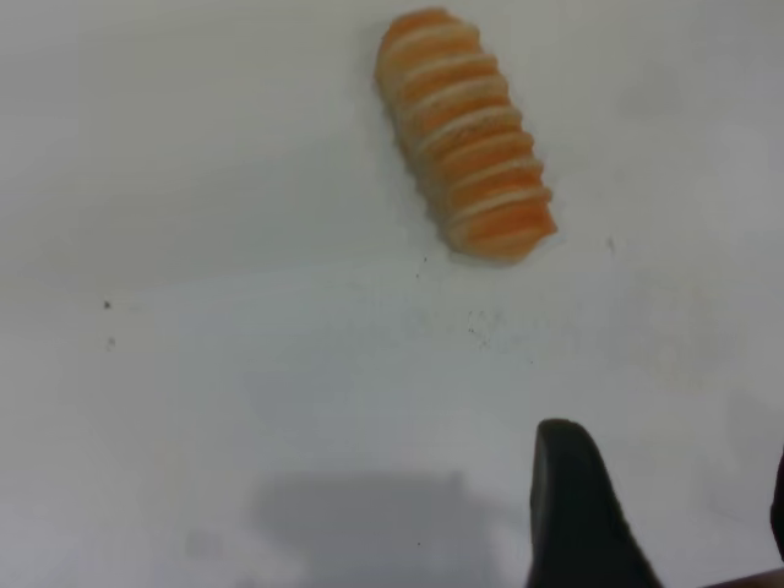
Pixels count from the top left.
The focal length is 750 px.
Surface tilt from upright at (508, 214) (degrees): 73 degrees
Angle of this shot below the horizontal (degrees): 75 degrees
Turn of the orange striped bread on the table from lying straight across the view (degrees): 69 degrees
